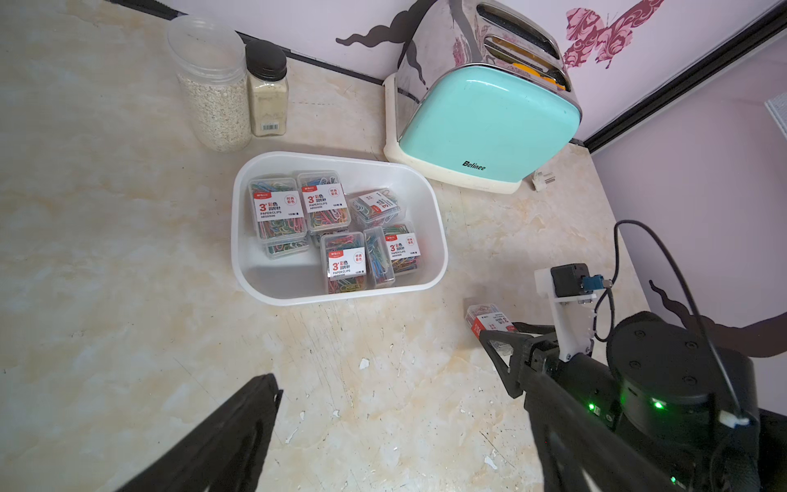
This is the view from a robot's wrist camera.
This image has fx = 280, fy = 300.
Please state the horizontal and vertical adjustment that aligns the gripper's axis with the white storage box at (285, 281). left 5.1 inches, down 4.0 inches
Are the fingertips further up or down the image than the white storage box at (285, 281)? down
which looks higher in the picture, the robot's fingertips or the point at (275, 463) the robot's fingertips
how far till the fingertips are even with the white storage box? 8.1 inches
